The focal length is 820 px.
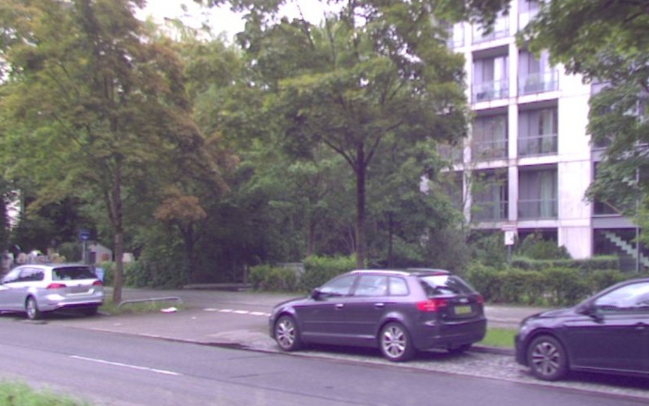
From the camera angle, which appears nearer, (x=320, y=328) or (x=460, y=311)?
(x=460, y=311)

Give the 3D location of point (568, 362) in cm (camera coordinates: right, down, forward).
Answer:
(317, 200, 1027)

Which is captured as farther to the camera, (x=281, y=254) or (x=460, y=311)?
(x=281, y=254)

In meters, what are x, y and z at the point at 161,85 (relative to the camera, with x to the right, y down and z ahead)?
(-4.62, -3.26, 24.57)

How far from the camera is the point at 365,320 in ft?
42.4

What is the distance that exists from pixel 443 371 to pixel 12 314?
15.4m

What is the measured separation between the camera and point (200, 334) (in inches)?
724

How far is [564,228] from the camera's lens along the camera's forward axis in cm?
3840

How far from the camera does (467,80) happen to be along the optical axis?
60.7 ft

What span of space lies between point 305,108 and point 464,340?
5.65 m

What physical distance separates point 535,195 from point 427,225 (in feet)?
34.9

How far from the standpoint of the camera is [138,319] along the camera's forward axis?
22.5 m

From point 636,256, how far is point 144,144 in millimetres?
22919

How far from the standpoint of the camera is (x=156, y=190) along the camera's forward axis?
24.3 metres

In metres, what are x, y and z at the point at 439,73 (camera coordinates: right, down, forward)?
(2.59, -2.78, 18.12)

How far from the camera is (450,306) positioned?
12.5 m

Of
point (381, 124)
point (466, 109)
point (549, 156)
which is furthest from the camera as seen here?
point (549, 156)

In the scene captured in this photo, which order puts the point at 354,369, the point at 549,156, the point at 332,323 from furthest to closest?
the point at 549,156, the point at 332,323, the point at 354,369

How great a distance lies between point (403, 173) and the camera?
32685 mm

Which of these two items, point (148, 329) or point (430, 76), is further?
point (148, 329)

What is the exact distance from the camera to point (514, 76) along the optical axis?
41081 mm

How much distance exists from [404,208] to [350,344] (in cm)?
2086

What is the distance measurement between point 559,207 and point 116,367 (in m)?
30.2
